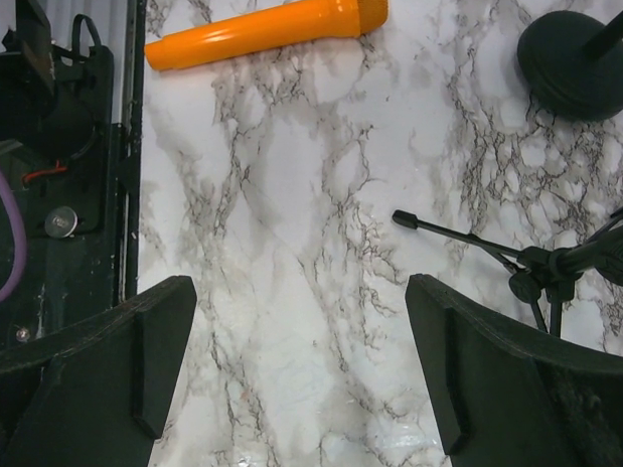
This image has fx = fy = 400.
Is the spot at pixel <345, 200> out past 70 cm from the camera? (yes/no)
No
Is the spot at pixel <133, 12> out past 60 cm from the camera? (yes/no)
No
Is the spot at pixel <554, 146> out past 50 cm from the camera? (yes/no)
No
